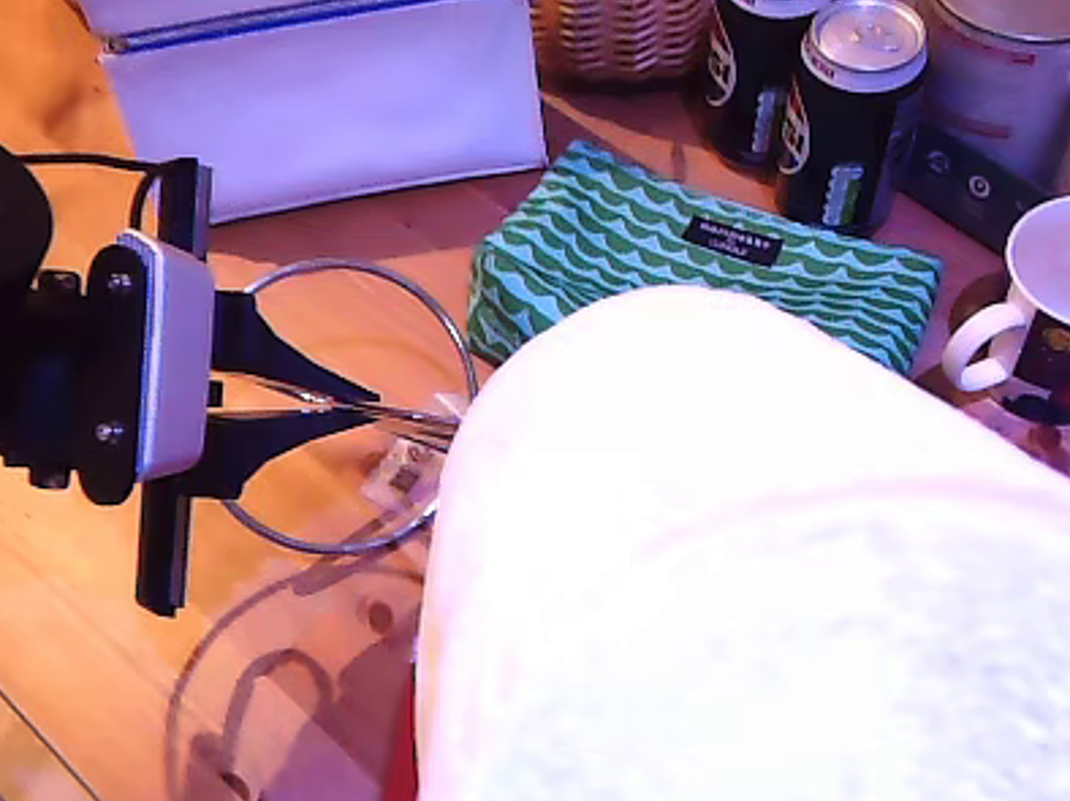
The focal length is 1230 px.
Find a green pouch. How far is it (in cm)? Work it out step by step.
Position in the image: (601, 229)
Endpoints: (478, 249), (937, 261)
Apparent size = sqrt((937 - 478)^2 + (261 - 249)^2) = 459 px
Real size ≈ 23.7 cm
Depth = focal length * real size / apparent size = 1230 * 23.7 / 459 = 63.5 cm
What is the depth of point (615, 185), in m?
0.674
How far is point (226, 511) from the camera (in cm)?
60.4
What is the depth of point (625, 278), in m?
0.649
